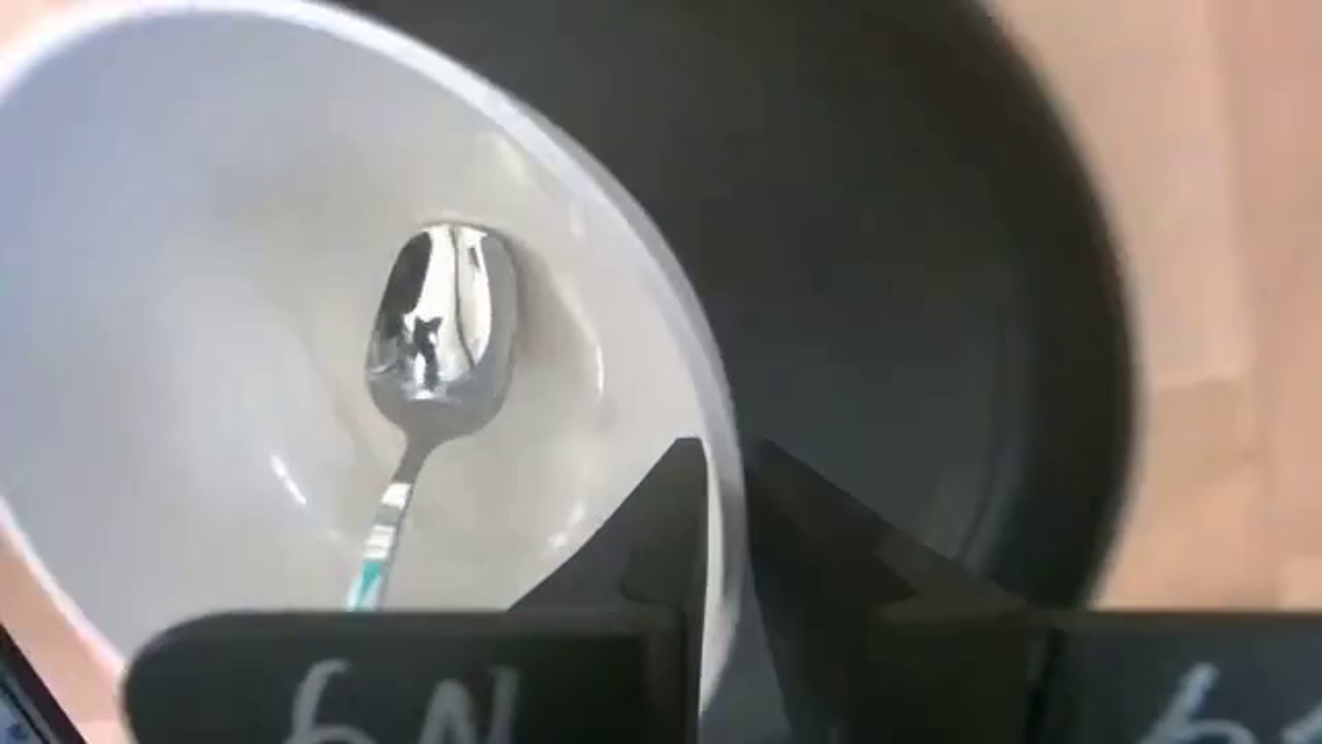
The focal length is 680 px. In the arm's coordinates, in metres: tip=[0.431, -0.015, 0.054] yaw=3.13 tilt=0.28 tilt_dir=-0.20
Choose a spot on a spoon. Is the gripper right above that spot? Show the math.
Spoon: pixel (430, 362)
Where the gripper would land: (773, 370)
Gap right in the image ≈ -0.074 m
Gap up in the image ≈ 0.006 m
Image right, in the arm's axes = (cos(yaw), sin(yaw)) = (cos(3.13), sin(3.13)) = (-1.000, 0.012)
Image up, in the arm's axes = (-sin(yaw), cos(yaw)) = (-0.012, -1.000)
Move = gap right × image right + gap up × image up = -0.074 × (-1.000, 0.012) + 0.006 × (-0.012, -1.000) = (0.074, -0.007) m
New position = tip + move = (0.431, -0.015) + (0.074, -0.007) = (0.505, -0.022) m
Distance to move = √(0.074² + (-0.007)²) = 0.074 m
Lined up (within 0.02 m)? 0.074 ≥ 0.02, so no
